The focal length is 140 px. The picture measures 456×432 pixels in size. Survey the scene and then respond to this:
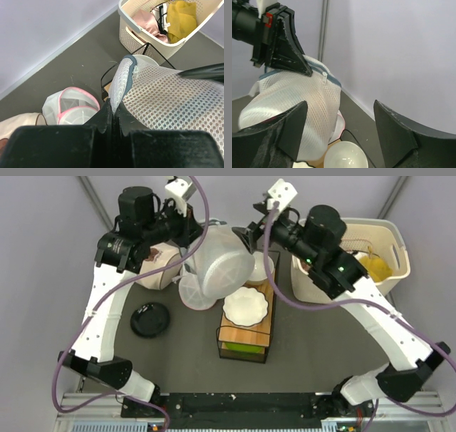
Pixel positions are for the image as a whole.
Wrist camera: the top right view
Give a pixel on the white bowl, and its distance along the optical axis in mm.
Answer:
(345,155), 390 mm

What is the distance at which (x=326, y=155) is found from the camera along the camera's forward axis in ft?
1.17

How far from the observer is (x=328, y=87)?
0.27 metres

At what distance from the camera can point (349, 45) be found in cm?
75.0

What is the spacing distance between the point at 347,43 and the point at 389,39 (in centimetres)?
25.4

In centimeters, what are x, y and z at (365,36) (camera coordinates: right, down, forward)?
(10.2, -23.3, 65.6)

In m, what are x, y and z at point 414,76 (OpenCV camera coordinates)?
(0.283, -0.034, 0.550)

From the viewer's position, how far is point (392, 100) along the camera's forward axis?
2.188 ft

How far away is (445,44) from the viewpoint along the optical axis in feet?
1.45

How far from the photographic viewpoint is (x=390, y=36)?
566 millimetres

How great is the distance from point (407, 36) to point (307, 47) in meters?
0.58

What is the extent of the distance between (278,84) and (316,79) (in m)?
0.07

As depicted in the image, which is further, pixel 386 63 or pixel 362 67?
pixel 362 67

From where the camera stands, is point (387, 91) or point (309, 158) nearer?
point (309, 158)

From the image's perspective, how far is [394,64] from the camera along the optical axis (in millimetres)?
593

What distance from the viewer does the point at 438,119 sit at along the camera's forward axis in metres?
0.53

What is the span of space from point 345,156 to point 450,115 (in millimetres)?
413

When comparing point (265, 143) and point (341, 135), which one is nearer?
point (265, 143)
